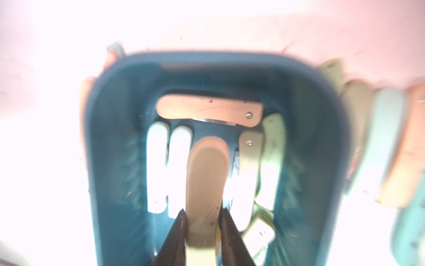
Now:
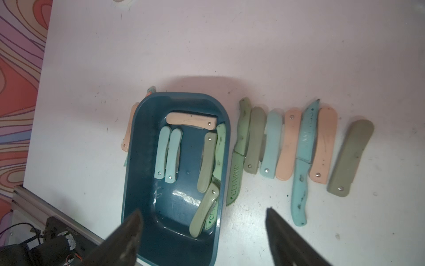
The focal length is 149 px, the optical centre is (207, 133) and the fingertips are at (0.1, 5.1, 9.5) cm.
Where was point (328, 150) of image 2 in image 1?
out of view
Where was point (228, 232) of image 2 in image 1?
out of view
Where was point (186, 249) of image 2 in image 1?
out of view
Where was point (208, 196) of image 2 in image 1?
[251, 237]
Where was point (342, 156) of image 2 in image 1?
out of view
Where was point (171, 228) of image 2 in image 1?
out of view
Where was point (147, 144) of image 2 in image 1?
[126, 163]
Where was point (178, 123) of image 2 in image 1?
[182, 117]
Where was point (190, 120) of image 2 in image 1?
[208, 110]
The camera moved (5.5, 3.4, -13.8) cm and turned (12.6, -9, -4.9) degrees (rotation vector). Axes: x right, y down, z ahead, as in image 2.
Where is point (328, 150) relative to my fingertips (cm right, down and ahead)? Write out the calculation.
Same point in image 1: out of view, so can't triangulate
Depth ≈ 20.6 cm
Right of the camera = (x - centre x) · depth / focal length = (328 - 207) · 20.6 / 149 = 16.7 cm
Down from the camera = (y - centre y) · depth / focal length = (150 - 133) · 20.6 / 149 = 2.4 cm
Offset = (right, down, depth) - fingertips = (16.7, 2.4, 20.6) - (0.1, 5.1, 9.5) = (16.6, -2.7, 11.1) cm
Between the fingers? no
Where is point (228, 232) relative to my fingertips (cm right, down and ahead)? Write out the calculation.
Same point in image 1: out of view, so can't triangulate
Depth ≈ 25.3 cm
Right of the camera ≈ 3.6 cm
Down from the camera ≈ 15.7 cm
Offset = (right, down, depth) - fingertips = (3.6, 15.7, 25.3) - (0.1, 5.1, 9.5) = (3.5, 10.6, 15.8) cm
Between the fingers? no
